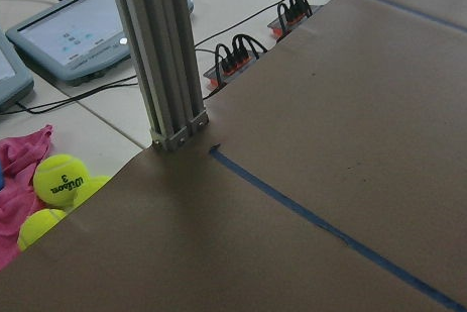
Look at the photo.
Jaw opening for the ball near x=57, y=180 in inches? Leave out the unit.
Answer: 2.4
